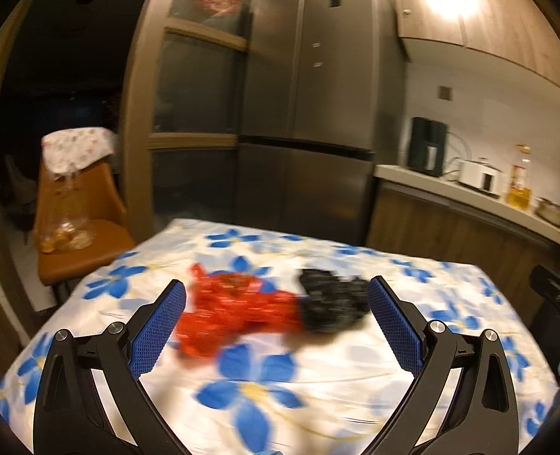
Depth reading at pixel (125, 305)? Roughly is fine. -> Depth: 21cm.
What's the straight distance from pixel (338, 61) over to pixel (123, 199)? Roughly is fine. -> About 110cm.
Tell me the distance between pixel (390, 72) and pixel (191, 114). Roughly is fine. -> The distance is about 98cm.
depth from camera for pixel (390, 72)
Roughly is fine. -> Maybe 73cm.
Let me know the depth of pixel (397, 263). Roughly is fine. -> 40cm, roughly.
Tell me how far it is between pixel (241, 112) and pixel (125, 305). Roughly is fine. -> approx 113cm
